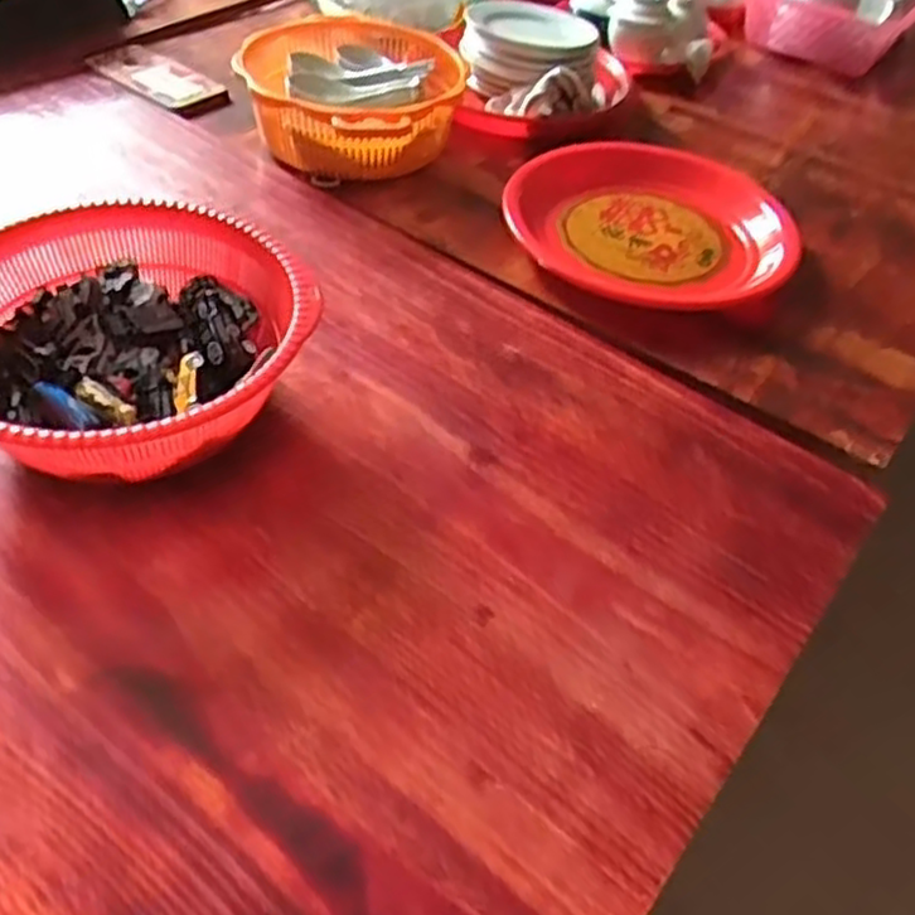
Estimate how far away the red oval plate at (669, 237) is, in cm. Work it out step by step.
Endpoints: (502, 199), (801, 254)
Physical size ≈ 27.2 cm
Apparent size = √((801 - 502)² + (254 - 199)²) = 304 px
Focal length ≈ 880 px
Depth = focal length × physical size / apparent size = 880 × 27.2 / 304 = 78.7 cm
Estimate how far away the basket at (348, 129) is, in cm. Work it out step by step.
Endpoints: (231, 65), (465, 67)
Physical size ≈ 23.2 cm
Apparent size = √((465 - 231)² + (67 - 65)²) = 234 px
Depth = focal length × physical size / apparent size = 880 × 23.2 / 234 = 87.2 cm
